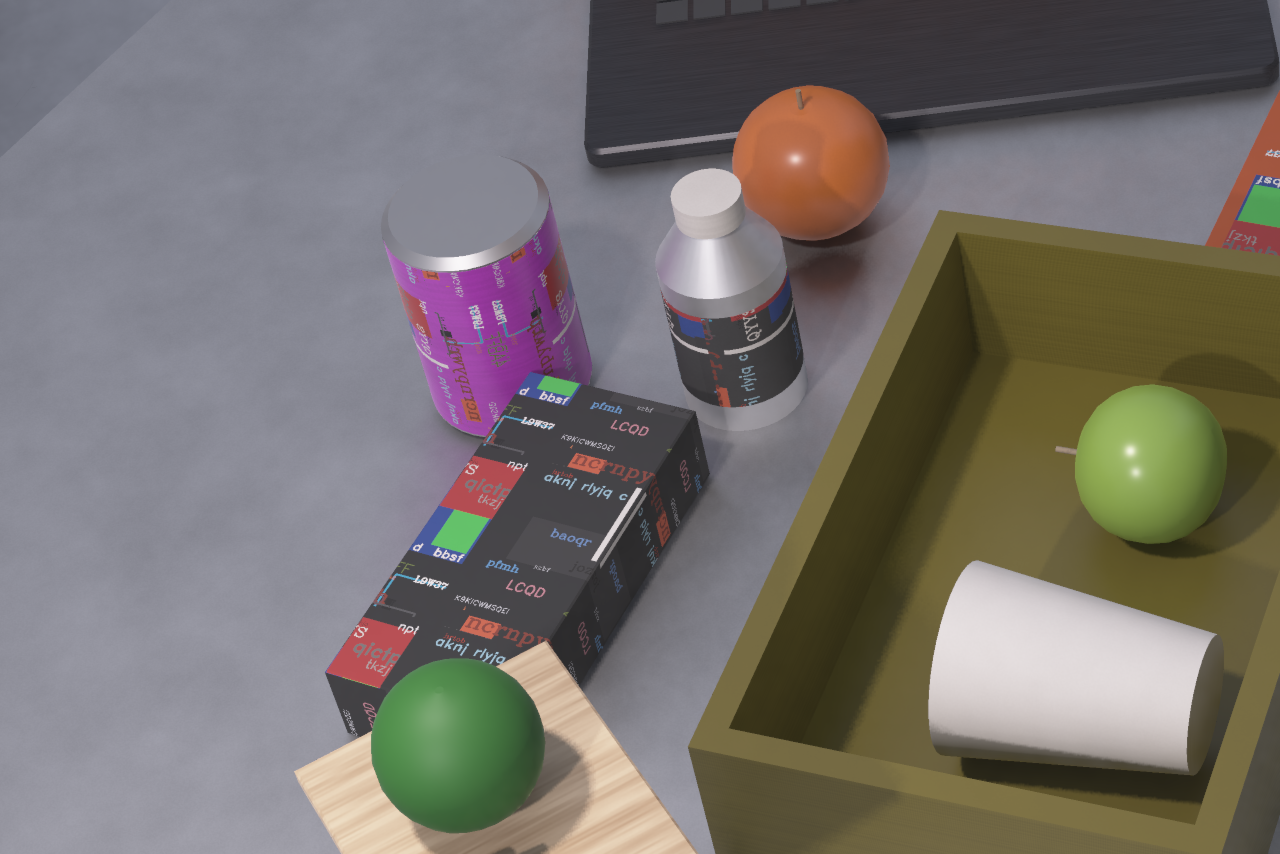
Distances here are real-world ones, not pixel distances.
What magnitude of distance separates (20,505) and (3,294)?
0.149 meters

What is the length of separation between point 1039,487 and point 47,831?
1.429 feet

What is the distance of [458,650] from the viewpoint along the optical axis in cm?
124.4

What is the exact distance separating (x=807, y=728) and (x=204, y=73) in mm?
566

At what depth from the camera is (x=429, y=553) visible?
50.57 inches

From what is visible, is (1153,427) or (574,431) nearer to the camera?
(1153,427)

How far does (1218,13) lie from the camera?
1.484 metres

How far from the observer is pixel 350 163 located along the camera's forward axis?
1538 mm

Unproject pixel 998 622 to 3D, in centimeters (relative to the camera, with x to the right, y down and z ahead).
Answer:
(13.4, 7.3, 115.9)

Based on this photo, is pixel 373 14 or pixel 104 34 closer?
pixel 373 14

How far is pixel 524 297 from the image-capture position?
52.22 inches

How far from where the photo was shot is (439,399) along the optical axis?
1.381 metres

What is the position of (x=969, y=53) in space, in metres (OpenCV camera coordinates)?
(0.159, -0.180, 1.496)

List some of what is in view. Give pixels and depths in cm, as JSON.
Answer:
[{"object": "can", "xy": [483, 285], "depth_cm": 131.3}, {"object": "ball", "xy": [457, 745], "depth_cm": 97.9}]

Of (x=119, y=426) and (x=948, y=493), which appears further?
(x=119, y=426)

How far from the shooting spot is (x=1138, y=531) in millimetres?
1241

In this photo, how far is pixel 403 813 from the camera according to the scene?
3.285 ft

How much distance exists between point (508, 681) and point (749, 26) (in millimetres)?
617
